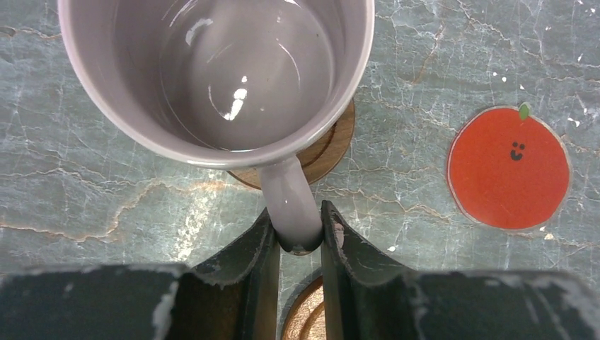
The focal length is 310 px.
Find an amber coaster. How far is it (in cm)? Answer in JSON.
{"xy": [319, 159], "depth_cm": 18.5}
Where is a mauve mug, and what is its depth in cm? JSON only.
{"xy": [221, 78], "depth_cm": 15.8}
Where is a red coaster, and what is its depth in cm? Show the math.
Position in the image: (509, 166)
Opposite edges: (464, 213), (551, 130)
Size in the image = √((551 - 464)² + (213 - 130)²) = 120 px
Actual size ≈ 8.1 cm
Distance from the camera = focal length · actual size / size in the image = 310 · 8.1 / 120 = 20.9 cm
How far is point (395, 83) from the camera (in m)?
0.19
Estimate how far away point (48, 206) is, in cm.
17.4
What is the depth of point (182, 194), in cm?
18.1
